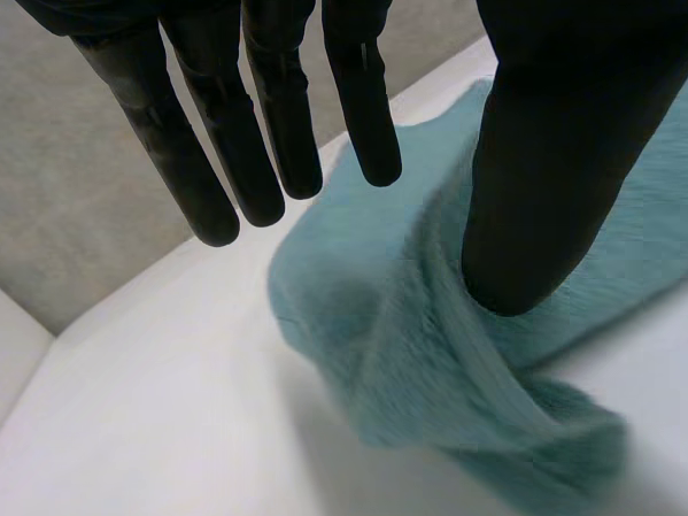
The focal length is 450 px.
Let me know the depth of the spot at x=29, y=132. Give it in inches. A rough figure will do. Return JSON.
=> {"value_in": 23}
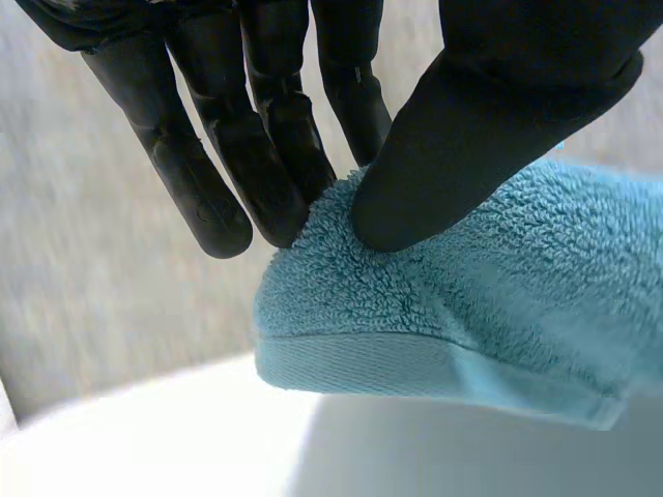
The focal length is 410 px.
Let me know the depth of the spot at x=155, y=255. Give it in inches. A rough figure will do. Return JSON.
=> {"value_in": 22}
